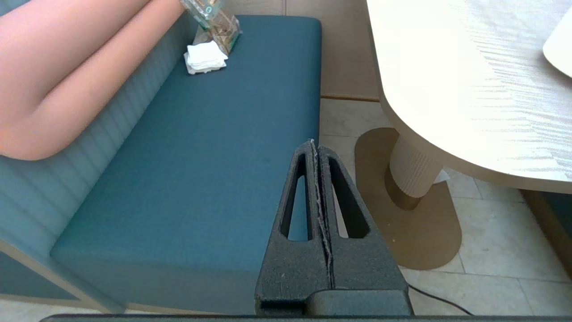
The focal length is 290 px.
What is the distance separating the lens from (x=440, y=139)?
36.0cm

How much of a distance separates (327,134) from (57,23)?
115.1 centimetres

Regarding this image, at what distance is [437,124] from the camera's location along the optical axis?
1.248 ft

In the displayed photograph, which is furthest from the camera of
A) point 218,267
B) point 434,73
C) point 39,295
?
point 39,295

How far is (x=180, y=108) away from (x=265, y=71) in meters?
0.329

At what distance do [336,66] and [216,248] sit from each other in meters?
1.321

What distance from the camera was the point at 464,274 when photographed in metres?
1.009

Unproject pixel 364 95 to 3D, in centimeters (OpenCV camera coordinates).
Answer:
(45.5, -40.9, 171.9)

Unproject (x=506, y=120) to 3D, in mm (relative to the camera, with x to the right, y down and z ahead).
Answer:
(297, -60, 390)

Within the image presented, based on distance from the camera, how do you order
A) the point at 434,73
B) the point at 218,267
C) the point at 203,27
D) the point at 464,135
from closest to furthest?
1. the point at 464,135
2. the point at 434,73
3. the point at 218,267
4. the point at 203,27

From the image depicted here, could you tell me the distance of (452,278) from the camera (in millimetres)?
997

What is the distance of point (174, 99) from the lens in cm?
92.3

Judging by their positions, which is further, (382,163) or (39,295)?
(382,163)

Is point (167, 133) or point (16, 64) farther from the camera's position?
point (167, 133)

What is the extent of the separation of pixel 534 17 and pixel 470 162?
549 millimetres

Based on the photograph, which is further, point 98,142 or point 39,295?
point 39,295

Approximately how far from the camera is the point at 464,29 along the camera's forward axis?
58.8 centimetres

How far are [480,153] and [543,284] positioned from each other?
1008mm

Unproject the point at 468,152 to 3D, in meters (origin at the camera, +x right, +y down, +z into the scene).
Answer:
(0.216, -0.015, 0.346)

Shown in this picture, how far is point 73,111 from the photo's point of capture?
22.31 inches

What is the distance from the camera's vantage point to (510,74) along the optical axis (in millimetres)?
476

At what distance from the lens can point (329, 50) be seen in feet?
5.097

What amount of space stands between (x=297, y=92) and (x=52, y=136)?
2.128 ft
